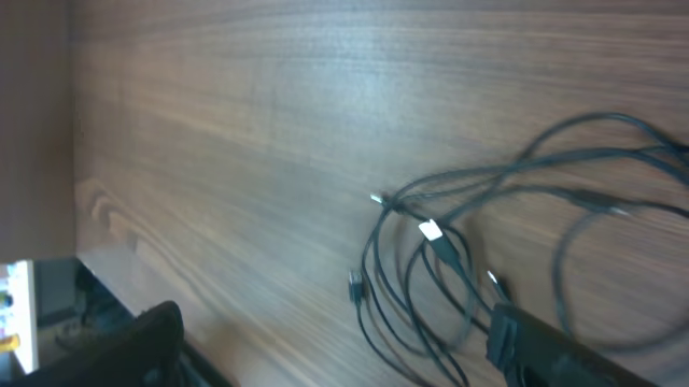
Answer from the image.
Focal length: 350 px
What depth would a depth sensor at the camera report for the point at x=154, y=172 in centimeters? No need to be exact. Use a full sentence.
Along the camera's viewing axis, the point at x=154, y=172 is 58 cm out.
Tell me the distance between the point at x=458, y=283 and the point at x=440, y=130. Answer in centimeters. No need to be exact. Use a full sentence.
Measured point to point, the point at x=458, y=283 and the point at x=440, y=130 are 13 cm apart.
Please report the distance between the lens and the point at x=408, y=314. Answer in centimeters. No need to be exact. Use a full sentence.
From where the picture was taken, the point at x=408, y=314 is about 32 cm away.
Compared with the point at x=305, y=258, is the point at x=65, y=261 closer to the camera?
nope
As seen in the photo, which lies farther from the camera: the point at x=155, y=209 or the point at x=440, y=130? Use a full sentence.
Checking the point at x=155, y=209 against the point at x=440, y=130, the farther from the camera turns out to be the point at x=155, y=209.
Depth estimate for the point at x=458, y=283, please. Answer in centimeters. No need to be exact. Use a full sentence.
Seen from the camera, the point at x=458, y=283 lies at a depth of 29 cm.
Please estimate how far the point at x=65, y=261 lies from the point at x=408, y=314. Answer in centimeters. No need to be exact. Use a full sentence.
As the crow flies, the point at x=65, y=261 to the point at x=408, y=314 is 234 cm.
